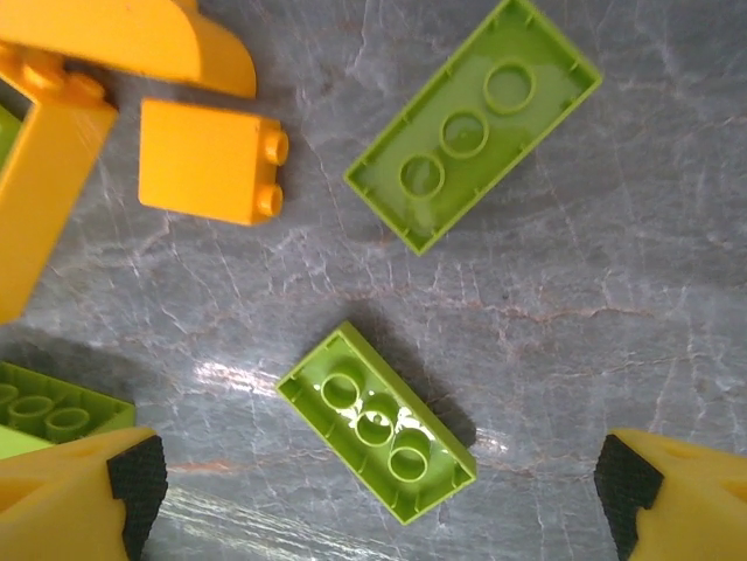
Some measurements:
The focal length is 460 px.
Input: If the green two-by-three brick seen at column 44, row 411 is towed to the right on screen, is it being pulled toward the orange lego seen at column 208, row 160?
Output: yes
Input: Is it wrong to say that the green two-by-three brick seen at column 44, row 411 sits right of the green lego seen at column 517, row 76 from the camera's point of view?
Output: yes
Input: In 'from the camera, the green lego seen at column 517, row 76 is on the ___ of the orange lego seen at column 208, row 160', which option is correct, right or left?
Output: right
